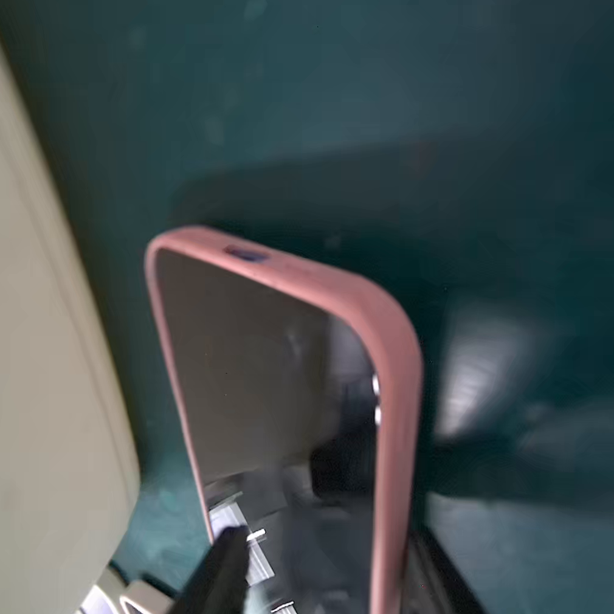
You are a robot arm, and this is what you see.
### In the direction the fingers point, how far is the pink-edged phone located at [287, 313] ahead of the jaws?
0.8 cm.

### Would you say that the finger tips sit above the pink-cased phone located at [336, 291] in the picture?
No.

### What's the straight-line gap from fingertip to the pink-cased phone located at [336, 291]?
6.1 cm.

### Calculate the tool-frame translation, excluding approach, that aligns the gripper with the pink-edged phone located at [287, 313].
Left 0.5 cm, then up 5.4 cm.

